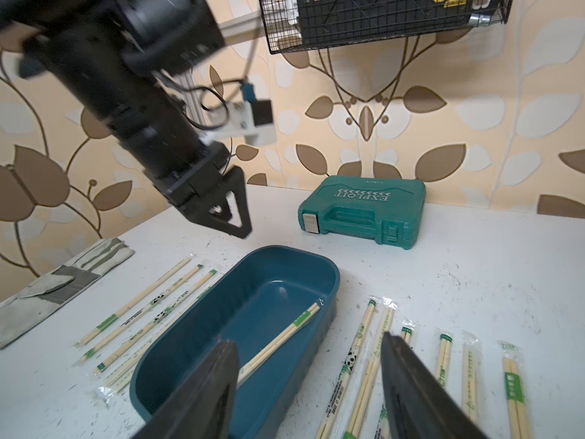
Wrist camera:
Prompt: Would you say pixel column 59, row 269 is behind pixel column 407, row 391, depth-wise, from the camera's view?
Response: yes

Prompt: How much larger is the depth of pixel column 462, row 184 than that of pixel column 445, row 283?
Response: 169 mm

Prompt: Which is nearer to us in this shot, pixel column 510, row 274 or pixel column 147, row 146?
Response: pixel column 147, row 146

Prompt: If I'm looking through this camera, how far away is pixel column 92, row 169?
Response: 690 mm

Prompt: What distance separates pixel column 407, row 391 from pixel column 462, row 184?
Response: 587 mm

